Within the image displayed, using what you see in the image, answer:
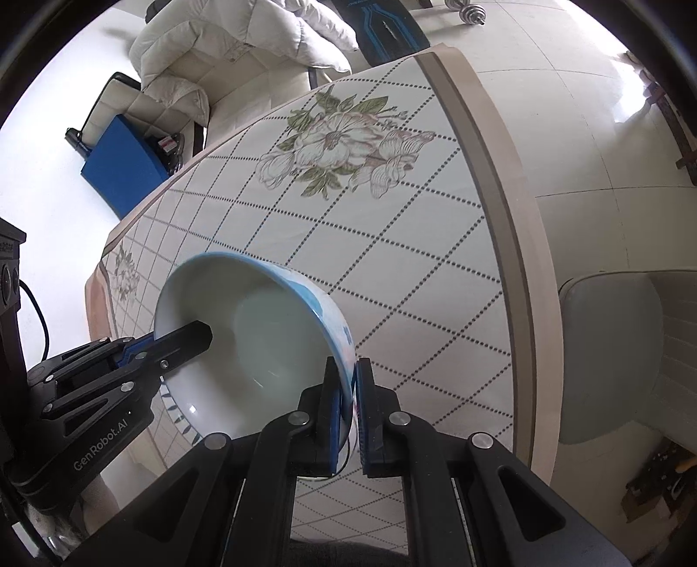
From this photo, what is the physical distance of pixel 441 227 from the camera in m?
0.22

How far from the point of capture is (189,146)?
29.65 inches

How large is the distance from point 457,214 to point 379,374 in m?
0.17

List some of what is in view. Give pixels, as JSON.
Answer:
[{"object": "pale chair", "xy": [610, 349]}]

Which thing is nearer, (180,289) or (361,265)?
(180,289)

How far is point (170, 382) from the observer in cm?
12.8

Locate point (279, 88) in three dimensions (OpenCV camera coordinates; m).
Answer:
(-0.193, -0.605, 0.594)

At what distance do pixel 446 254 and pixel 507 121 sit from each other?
96.4 cm

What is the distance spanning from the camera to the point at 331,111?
9.58 inches

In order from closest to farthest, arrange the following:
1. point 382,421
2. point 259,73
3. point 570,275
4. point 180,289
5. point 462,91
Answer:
1. point 382,421
2. point 180,289
3. point 462,91
4. point 259,73
5. point 570,275

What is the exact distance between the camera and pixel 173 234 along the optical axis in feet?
1.17

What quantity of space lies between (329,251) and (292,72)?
0.69 meters

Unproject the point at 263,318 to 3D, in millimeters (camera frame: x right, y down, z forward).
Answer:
(-51, 14, 160)

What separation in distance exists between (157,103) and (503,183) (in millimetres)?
1077

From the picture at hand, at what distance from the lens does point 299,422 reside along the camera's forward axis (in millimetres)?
75

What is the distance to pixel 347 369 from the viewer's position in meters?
0.10

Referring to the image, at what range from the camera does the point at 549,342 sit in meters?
0.19

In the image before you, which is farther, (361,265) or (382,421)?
(361,265)
